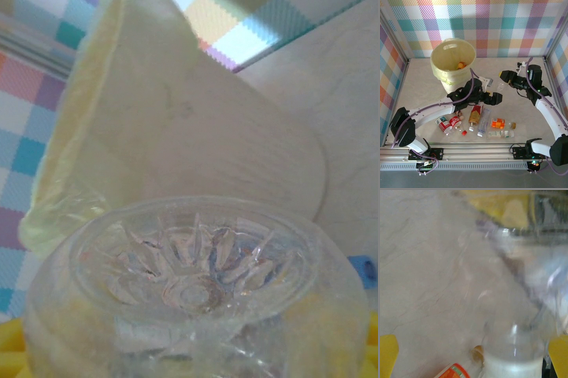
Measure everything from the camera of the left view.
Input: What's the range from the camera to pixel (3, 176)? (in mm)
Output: Approx. 710 mm
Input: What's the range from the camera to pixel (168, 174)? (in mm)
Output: Approx. 272 mm
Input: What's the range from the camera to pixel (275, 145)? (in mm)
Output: Approx. 334 mm
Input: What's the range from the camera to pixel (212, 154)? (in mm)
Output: Approx. 288 mm
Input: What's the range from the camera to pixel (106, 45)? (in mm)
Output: Approx. 407 mm
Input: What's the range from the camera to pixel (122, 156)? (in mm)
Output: Approx. 244 mm
